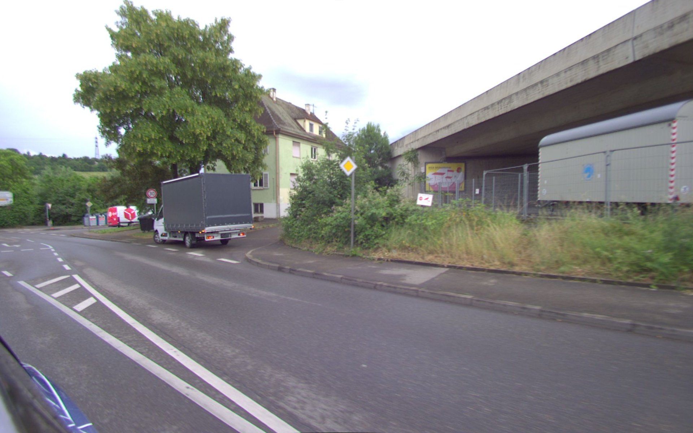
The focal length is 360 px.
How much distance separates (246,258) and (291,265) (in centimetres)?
307

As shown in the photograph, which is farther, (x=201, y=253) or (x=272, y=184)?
(x=272, y=184)

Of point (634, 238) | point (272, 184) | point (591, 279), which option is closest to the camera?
point (591, 279)

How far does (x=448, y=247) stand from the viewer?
861 centimetres

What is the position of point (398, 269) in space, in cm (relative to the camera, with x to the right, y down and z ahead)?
(133, 122, 841)

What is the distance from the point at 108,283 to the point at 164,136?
1317 centimetres

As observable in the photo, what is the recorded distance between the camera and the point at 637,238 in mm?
6511

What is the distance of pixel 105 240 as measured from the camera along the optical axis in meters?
26.5

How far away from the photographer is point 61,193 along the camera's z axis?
190ft

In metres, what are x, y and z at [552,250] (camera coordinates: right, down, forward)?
(4.28, 0.69, 7.30)

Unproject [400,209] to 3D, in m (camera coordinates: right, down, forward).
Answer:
(1.77, -0.16, 10.75)

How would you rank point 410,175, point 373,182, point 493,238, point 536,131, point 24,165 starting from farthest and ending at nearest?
point 24,165 > point 410,175 > point 536,131 > point 373,182 > point 493,238

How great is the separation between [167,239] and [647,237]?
62.3 feet

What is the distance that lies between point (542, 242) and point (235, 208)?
1235cm

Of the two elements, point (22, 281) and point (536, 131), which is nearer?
point (22, 281)

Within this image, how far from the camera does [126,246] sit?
66.4ft

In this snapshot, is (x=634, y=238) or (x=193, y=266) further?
(x=193, y=266)

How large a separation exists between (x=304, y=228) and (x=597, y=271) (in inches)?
364

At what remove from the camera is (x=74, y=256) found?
15.6 meters

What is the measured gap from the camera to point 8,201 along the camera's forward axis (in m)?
47.3

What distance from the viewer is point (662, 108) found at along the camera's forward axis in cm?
892

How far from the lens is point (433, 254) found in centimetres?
886

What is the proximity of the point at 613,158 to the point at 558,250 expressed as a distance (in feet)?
13.8
